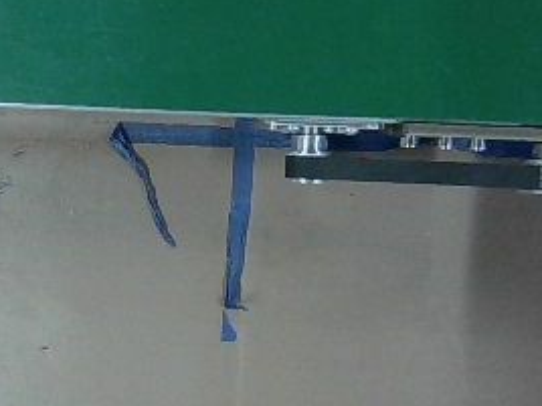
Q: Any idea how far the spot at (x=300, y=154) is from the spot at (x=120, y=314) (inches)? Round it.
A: 5 in
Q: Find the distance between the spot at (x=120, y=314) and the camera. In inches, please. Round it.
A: Roughly 18 in.
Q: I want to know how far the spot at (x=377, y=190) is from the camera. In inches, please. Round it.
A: It's roughly 19 in from the lens.
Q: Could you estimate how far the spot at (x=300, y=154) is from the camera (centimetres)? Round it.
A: Estimated at 42 cm.
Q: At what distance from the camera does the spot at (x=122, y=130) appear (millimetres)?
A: Roughly 458 mm.
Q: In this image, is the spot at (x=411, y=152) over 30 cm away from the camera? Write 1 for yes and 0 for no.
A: 1
